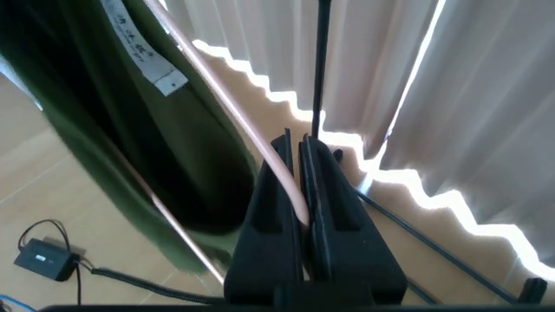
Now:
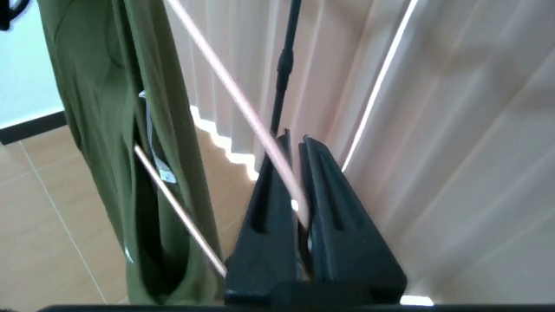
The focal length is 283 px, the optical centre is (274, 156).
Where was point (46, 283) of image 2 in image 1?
[125, 244]
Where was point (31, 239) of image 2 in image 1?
[102, 207]
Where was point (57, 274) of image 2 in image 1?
[132, 235]
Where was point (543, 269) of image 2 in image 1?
out of view
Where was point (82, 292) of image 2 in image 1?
[157, 249]
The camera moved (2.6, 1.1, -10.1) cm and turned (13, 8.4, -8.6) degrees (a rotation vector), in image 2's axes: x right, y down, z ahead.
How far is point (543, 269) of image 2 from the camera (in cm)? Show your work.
Same point in image 1: out of view, so can't triangulate
Depth ≈ 61.3 cm
